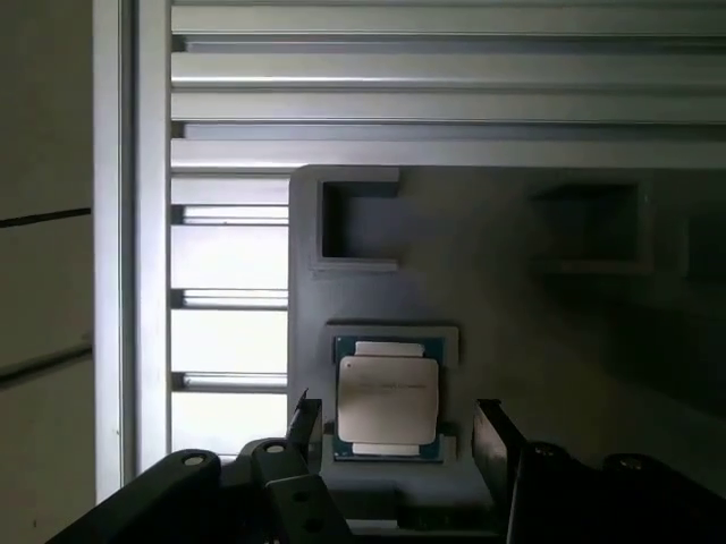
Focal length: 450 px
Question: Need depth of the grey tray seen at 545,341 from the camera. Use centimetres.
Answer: 20

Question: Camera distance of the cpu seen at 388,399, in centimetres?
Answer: 19

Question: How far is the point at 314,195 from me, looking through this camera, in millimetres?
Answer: 164

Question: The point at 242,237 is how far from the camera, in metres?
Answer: 0.21

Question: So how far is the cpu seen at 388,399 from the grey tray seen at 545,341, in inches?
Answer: 3

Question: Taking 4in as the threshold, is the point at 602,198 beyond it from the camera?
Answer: Yes.

